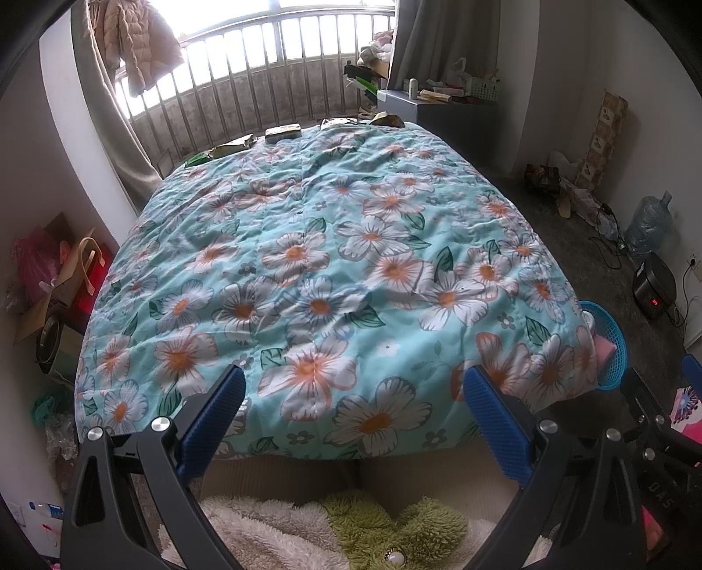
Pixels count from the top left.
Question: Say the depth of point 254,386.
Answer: That's 178 millimeters.

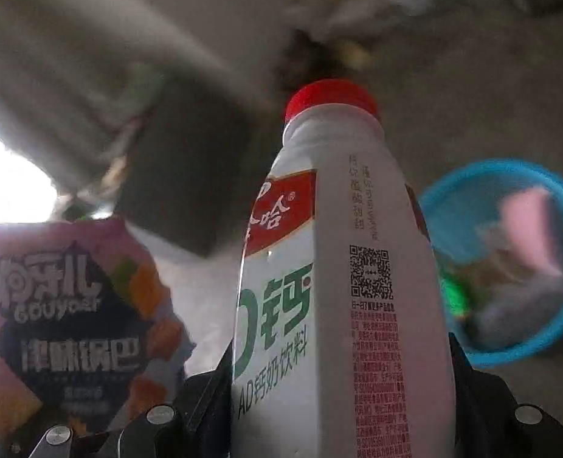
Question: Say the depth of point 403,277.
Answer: That's 90 millimeters.

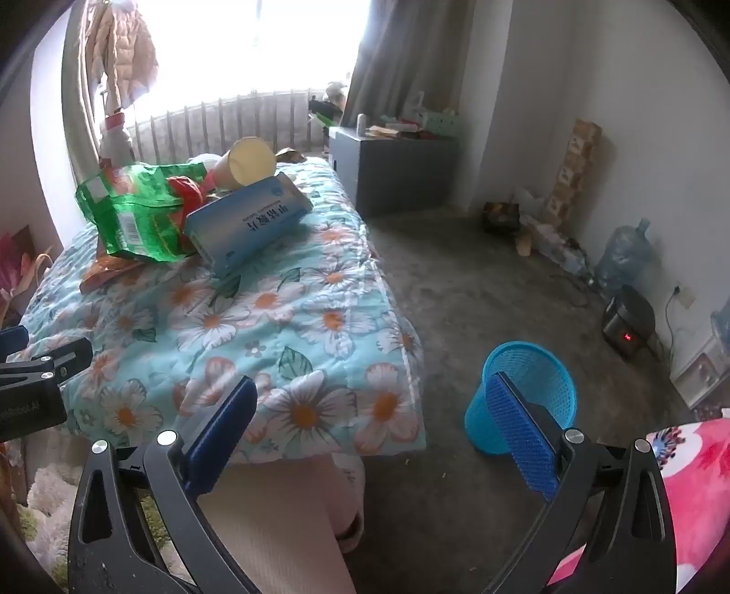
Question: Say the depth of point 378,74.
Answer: That's 1107 millimeters.

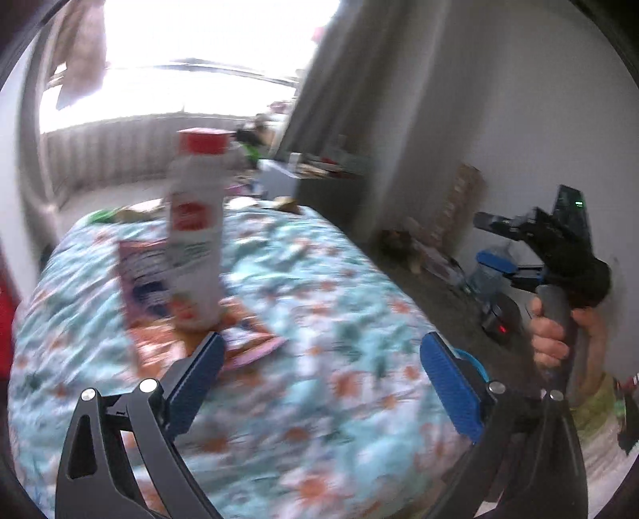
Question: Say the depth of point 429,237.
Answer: That's 1732 millimeters.

